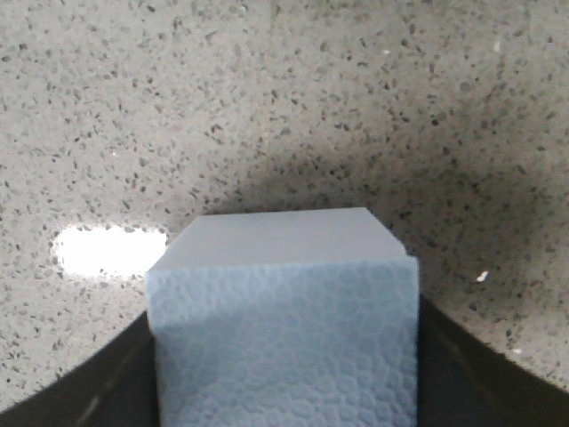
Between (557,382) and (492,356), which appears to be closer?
(492,356)

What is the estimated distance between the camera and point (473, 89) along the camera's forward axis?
14.7 cm

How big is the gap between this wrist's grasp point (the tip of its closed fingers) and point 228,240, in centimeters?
2.8

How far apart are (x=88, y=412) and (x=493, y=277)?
0.138 m

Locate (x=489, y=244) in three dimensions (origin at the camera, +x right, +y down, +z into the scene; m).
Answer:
(0.073, 0.014, 0.155)

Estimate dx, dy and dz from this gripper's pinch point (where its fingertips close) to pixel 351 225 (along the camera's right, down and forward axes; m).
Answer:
(0.017, -0.025, 0.011)

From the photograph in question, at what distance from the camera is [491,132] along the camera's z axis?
149 mm

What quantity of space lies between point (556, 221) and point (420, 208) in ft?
0.155

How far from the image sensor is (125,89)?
0.492ft

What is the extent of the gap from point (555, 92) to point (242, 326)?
0.128 meters

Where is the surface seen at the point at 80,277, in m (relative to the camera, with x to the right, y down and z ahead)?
(-0.073, 0.027, 0.161)

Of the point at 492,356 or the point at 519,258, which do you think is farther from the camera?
the point at 519,258

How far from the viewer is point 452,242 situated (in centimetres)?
15.5

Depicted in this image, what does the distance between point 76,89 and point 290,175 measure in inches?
3.10

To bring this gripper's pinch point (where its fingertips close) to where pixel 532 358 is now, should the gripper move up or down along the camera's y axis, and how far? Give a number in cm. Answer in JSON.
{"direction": "down", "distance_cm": 2.5}

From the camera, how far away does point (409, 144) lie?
0.493 feet

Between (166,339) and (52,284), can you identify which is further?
(52,284)

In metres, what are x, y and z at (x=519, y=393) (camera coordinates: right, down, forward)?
(0.037, 0.029, 0.068)

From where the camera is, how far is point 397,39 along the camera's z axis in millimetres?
145

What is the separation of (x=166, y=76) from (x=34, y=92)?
4.6 centimetres

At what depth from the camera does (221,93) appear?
0.490 feet

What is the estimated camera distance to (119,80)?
14.9 cm

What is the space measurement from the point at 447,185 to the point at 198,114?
0.089m

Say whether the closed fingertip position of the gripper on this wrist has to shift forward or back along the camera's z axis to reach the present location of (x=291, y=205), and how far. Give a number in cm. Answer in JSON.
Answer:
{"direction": "forward", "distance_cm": 3.8}

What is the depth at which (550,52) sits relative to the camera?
0.475 ft
